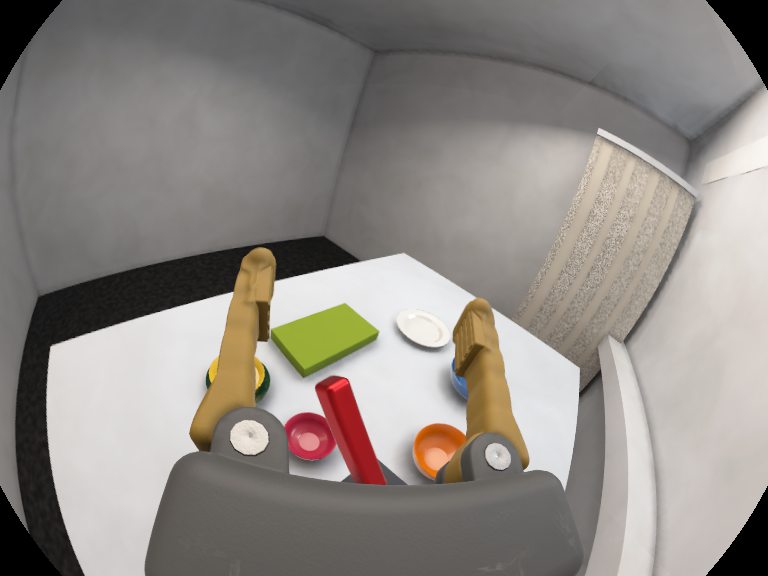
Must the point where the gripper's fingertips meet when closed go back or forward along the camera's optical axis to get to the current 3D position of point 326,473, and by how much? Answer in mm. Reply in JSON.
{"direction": "forward", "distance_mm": 245}

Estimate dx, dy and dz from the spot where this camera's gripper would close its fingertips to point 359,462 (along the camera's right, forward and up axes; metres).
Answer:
(-0.016, 0.065, -0.155)

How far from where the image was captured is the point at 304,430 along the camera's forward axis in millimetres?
436

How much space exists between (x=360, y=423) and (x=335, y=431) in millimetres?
24

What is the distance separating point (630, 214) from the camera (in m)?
0.911

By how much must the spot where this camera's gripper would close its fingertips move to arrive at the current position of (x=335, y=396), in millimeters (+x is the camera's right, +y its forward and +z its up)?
(-33, 60, -83)

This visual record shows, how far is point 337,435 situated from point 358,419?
0.082 feet

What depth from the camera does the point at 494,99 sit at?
1586 millimetres

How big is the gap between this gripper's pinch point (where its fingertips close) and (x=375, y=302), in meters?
0.779

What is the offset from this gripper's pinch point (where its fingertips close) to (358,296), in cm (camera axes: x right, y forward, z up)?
(-8.3, 77.8, -2.6)

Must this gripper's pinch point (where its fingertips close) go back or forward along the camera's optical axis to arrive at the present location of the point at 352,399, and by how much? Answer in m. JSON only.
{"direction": "forward", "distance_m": 0.072}

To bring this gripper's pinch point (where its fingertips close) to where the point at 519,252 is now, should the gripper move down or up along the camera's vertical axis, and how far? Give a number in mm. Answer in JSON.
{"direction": "up", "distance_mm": 280}

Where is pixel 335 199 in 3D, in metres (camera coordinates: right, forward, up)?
(-0.583, 2.971, 1.064)

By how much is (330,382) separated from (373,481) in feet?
0.381

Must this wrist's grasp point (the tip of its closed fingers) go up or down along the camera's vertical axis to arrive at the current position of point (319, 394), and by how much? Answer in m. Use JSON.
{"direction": "down", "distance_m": 0.085}

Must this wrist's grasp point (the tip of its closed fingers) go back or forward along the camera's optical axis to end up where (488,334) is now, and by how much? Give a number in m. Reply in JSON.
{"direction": "back", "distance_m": 0.021}

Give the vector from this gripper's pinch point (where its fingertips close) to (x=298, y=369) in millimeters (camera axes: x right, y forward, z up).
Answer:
(-190, 421, -183)

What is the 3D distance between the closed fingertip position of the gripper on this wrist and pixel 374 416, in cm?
47.6

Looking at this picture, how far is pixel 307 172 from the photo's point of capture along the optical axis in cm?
253.8

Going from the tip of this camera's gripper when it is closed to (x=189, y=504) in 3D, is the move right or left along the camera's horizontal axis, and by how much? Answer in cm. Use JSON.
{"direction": "left", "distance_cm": 2.3}
